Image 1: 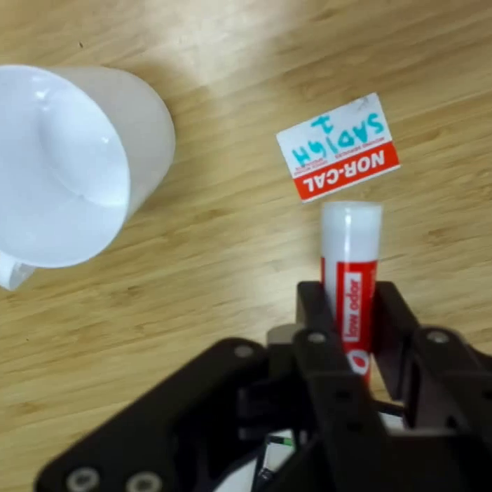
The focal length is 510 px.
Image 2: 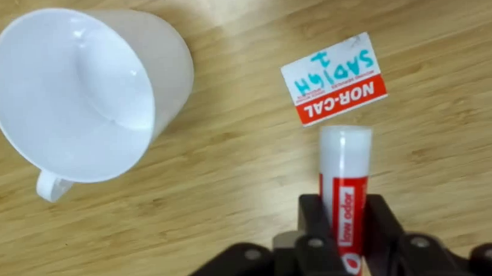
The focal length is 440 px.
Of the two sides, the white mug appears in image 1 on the left.
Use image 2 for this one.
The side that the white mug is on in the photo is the left.
